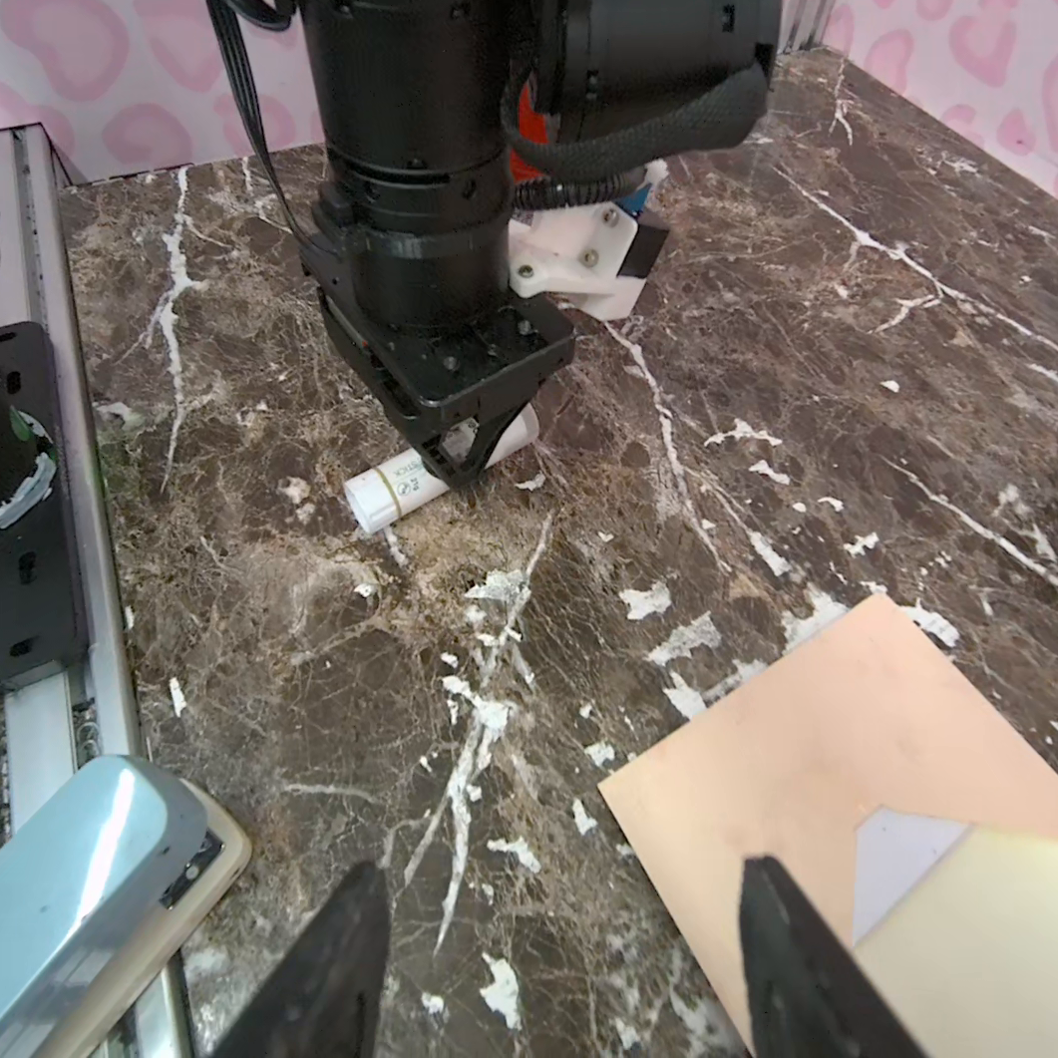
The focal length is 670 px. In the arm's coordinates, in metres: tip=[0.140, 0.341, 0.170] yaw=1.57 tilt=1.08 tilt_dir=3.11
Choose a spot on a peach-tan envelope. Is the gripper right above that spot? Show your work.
Peach-tan envelope: at (833, 732)
Spot straight below the gripper: (524, 918)
Error right in the image ≈ 0.124 m
Error up in the image ≈ 0.059 m
Image right, in the arm's axes = (cos(yaw), sin(yaw)) = (cos(1.57), sin(1.57)) = (0.001, 1.000)
Image up, in the arm's axes = (-sin(yaw), cos(yaw)) = (-1.000, 0.001)
Move = error right × image right + error up × image up = 0.124 × (0.001, 1.000) + 0.059 × (-1.000, 0.001) = (-0.059, 0.124) m
Goal = tip + move = (0.140, 0.341) + (-0.059, 0.124) = (0.081, 0.465) m
Length of the move = √((-0.059)² + 0.124²) = 0.137 m
Lined up (within 0.02 m)? 0.137 ≥ 0.02, so no
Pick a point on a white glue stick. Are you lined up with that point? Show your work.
White glue stick: at (391, 493)
Spot straight below the gripper: (524, 918)
Error right in the image ≈ -0.064 m
Error up in the image ≈ 0.151 m
Image right, in the arm's axes = (cos(yaw), sin(yaw)) = (cos(1.57), sin(1.57)) = (0.001, 1.000)
Image up, in the arm's axes = (-sin(yaw), cos(yaw)) = (-1.000, 0.001)
Move = error right × image right + error up × image up = -0.064 × (0.001, 1.000) + 0.151 × (-1.000, 0.001) = (-0.151, -0.064) m
Goal = tip + move = (0.140, 0.341) + (-0.151, -0.064) = (-0.011, 0.277) m
Length of the move = √((-0.151)² + (-0.064)²) = 0.164 m
Lined up (within 0.02 m)? 0.164 ≥ 0.02, so no
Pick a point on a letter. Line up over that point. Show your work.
Letter: at (904, 857)
Spot straight below the gripper: (524, 918)
Error right in the image ≈ 0.141 m
Error up in the image ≈ 0.017 m
Image right, in the arm's axes = (cos(yaw), sin(yaw)) = (cos(1.57), sin(1.57)) = (0.001, 1.000)
Image up, in the arm's axes = (-sin(yaw), cos(yaw)) = (-1.000, 0.001)
Move = error right × image right + error up × image up = 0.141 × (0.001, 1.000) + 0.017 × (-1.000, 0.001) = (-0.017, 0.141) m
Goal = tip + move = (0.140, 0.341) + (-0.017, 0.141) = (0.123, 0.482) m
Length of the move = √((-0.017)² + 0.141²) = 0.142 m
Lined up already (within 0.02 m)? 0.142 ≥ 0.02, so no
